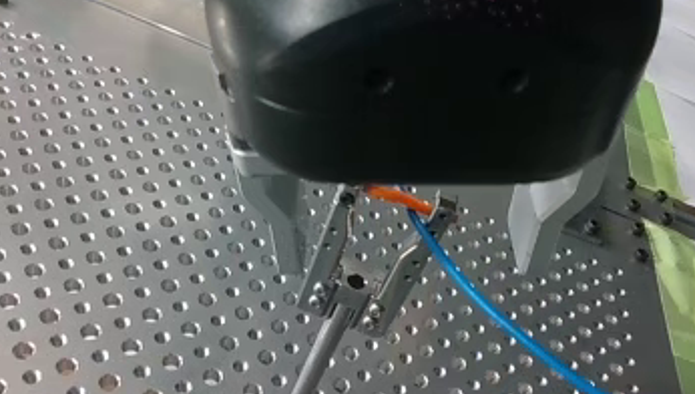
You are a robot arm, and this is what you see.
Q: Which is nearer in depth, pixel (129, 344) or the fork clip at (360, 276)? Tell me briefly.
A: The fork clip at (360, 276) is the nearer one.
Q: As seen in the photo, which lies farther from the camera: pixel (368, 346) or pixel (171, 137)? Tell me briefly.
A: Pixel (171, 137), it's more distant.
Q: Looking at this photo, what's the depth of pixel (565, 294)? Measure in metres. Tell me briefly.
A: It's 0.398 meters away.
